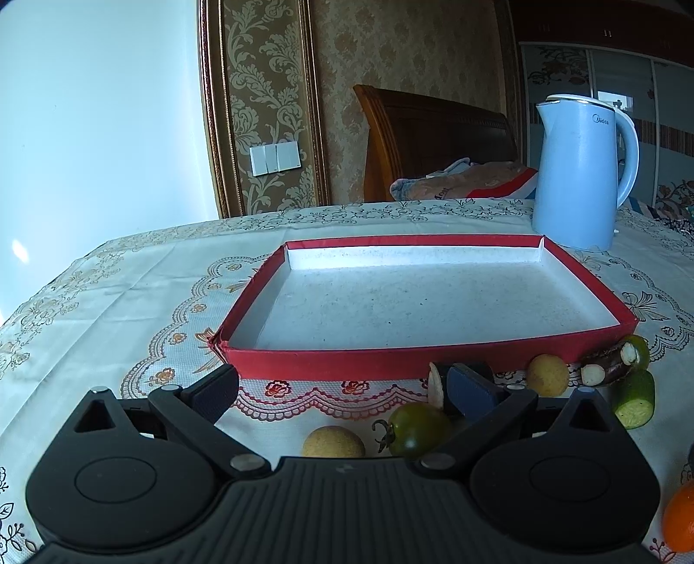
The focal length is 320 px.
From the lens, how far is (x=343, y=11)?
3.165 ft

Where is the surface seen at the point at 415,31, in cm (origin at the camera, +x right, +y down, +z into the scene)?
(38.0, -135.1, 128.3)

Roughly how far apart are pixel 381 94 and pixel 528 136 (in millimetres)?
2681

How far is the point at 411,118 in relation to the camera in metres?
1.288

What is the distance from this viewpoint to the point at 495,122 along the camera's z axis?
202.5 cm

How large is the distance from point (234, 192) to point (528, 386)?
88.8cm

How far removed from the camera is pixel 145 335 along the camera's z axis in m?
0.278

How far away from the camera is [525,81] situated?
2656 mm

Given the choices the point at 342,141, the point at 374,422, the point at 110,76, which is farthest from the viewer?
the point at 342,141

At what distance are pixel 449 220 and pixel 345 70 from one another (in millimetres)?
946

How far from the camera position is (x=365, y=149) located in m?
1.277

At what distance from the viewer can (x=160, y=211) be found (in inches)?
31.13

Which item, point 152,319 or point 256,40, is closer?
point 152,319

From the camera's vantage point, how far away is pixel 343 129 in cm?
115.7

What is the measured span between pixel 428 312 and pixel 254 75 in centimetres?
90.4

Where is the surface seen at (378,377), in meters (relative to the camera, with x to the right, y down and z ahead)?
(0.023, 0.058, 0.208)

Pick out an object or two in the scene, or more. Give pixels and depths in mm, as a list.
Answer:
- pale blue kettle (581,174): 356 mm

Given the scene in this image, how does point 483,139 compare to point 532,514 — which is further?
point 483,139
